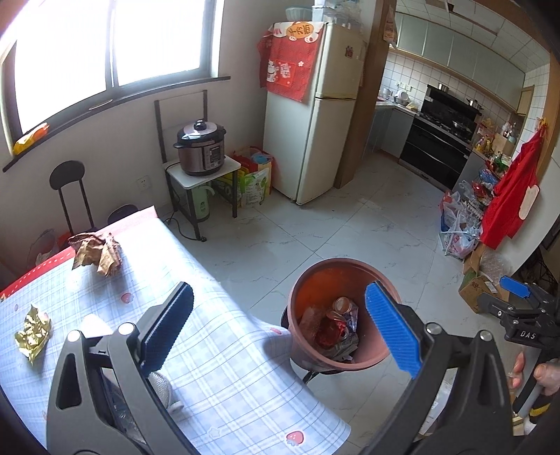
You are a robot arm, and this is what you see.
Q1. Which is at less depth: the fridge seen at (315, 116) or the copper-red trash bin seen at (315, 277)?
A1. the copper-red trash bin

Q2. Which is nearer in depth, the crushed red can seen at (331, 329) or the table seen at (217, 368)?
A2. the table

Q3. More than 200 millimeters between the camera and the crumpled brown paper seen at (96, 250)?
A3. yes

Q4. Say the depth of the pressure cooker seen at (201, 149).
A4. approx. 1026 millimeters

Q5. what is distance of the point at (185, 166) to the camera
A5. approx. 1114 millimeters

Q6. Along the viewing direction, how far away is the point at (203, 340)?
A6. approx. 289 millimeters

